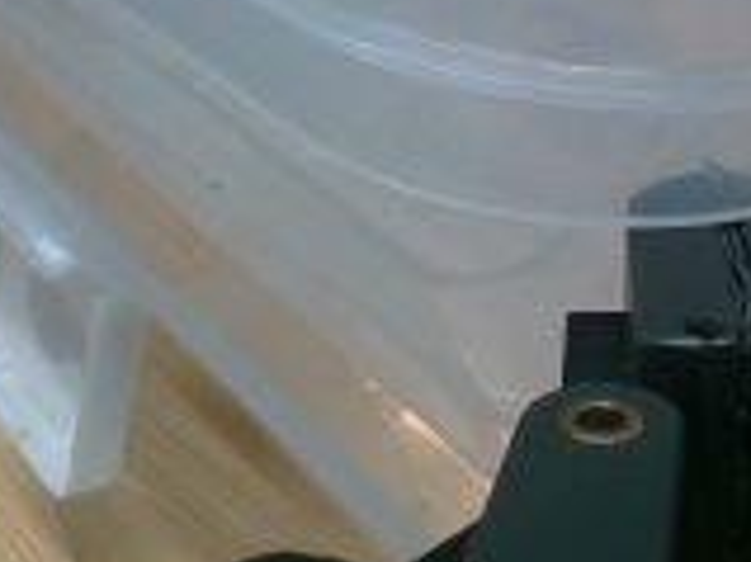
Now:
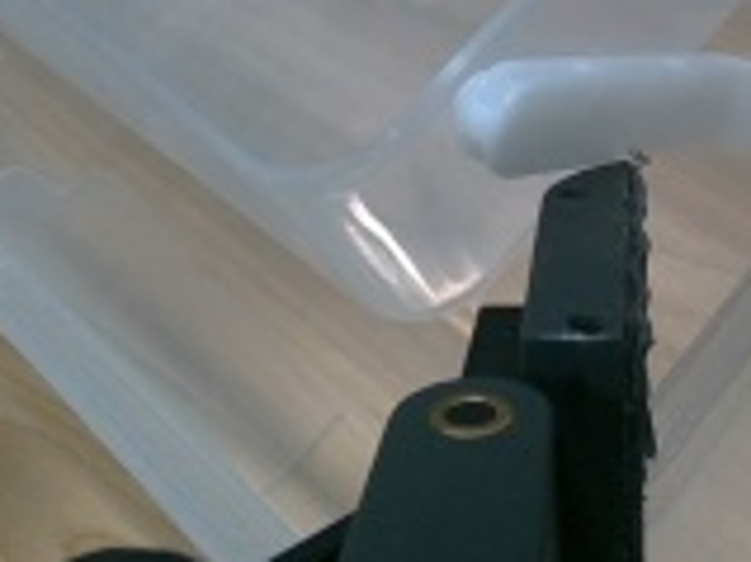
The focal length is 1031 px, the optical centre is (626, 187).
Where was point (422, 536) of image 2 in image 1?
on the gripper
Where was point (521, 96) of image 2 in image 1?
moved
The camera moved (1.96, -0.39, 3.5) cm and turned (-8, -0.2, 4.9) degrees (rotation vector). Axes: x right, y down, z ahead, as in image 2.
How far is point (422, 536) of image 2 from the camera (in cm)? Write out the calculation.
Match in image 1: it moves with the camera, so can't triangulate
Estimated depth ≈ 5.9 cm
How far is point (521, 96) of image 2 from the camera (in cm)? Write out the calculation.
Match in image 1: it moved, so can't triangulate
Estimated depth ≈ 11.5 cm
